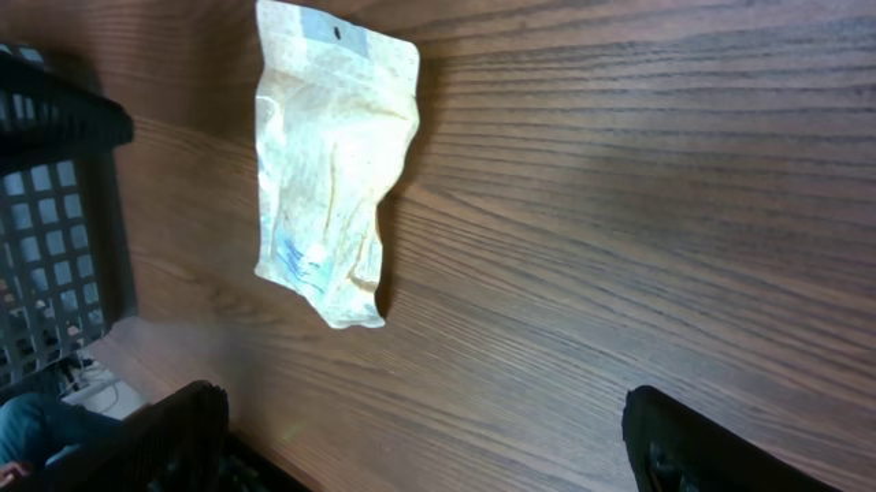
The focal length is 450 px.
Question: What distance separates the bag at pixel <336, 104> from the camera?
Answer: 28.5 centimetres from the camera.

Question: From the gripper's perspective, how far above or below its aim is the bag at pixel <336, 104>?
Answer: 3.5 centimetres up in the wrist view.

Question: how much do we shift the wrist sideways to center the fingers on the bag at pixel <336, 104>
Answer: It's 6.5 centimetres left.

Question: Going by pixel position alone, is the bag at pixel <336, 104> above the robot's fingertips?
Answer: Yes.

